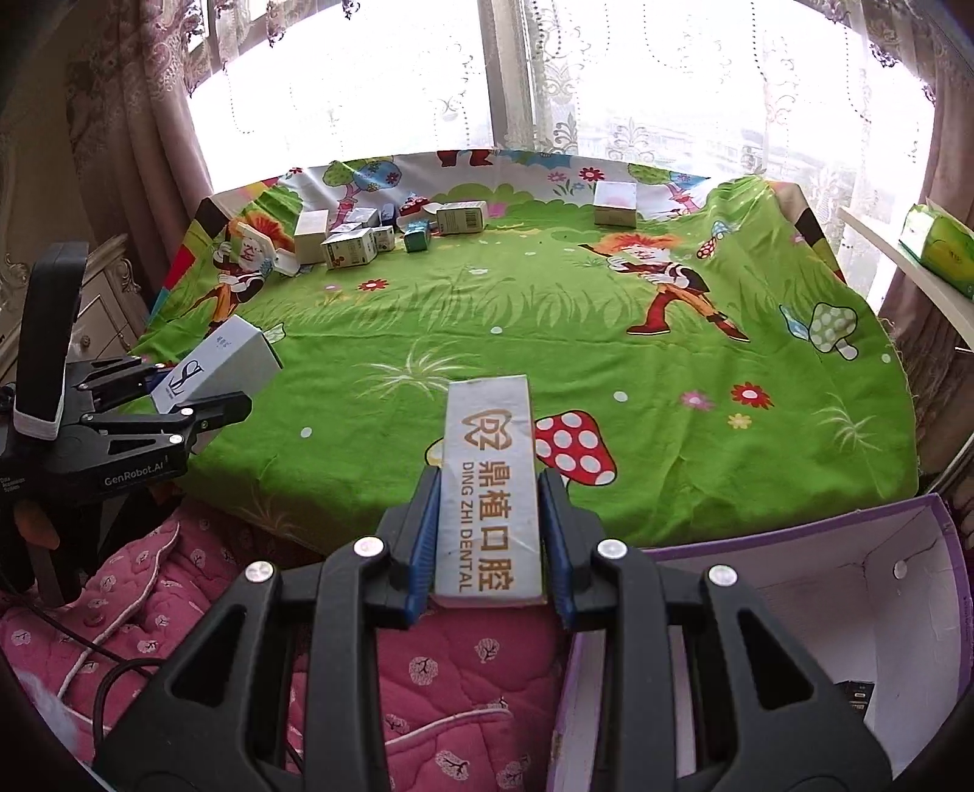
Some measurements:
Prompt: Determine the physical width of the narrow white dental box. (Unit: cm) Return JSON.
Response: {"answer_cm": 3}

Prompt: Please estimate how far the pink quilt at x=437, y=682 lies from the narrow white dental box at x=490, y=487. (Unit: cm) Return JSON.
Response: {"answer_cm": 15}

